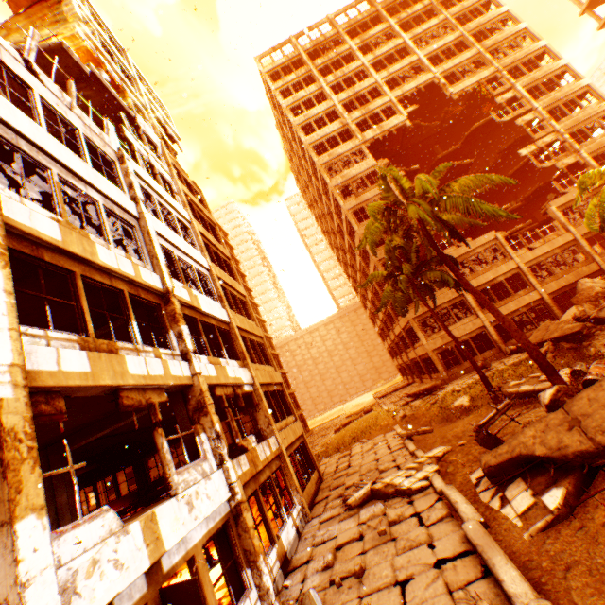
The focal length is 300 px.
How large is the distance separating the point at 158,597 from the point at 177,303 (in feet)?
22.4

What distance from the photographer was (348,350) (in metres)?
70.2

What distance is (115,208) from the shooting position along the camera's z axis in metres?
9.34

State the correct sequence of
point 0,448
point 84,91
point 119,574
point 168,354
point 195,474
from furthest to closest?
1. point 84,91
2. point 168,354
3. point 195,474
4. point 119,574
5. point 0,448

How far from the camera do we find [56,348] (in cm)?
498

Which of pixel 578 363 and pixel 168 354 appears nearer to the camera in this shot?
pixel 168 354

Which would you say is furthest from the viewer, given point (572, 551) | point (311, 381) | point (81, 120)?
point (311, 381)

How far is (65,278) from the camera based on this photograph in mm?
7402

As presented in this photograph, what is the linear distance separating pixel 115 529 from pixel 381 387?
182 feet

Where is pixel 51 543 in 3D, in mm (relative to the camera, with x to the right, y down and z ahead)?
(-2922, 2801, 3521)

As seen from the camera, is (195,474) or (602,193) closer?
(195,474)

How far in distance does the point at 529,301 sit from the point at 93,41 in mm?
32719

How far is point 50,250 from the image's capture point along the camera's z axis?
19.9 feet

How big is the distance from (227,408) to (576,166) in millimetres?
37859

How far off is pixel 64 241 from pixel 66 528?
5227 mm

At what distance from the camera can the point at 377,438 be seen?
20391 millimetres

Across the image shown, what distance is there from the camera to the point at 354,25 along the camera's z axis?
35.0m

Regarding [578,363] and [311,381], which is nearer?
[578,363]

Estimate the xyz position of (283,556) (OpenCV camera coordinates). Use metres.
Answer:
(-0.57, 7.43, 8.86)

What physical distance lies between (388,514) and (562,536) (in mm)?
4736

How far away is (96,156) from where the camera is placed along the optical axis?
1112cm

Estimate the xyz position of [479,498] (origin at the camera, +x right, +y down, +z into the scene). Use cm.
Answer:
(449, 497, 766)

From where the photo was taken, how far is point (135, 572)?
4.46m
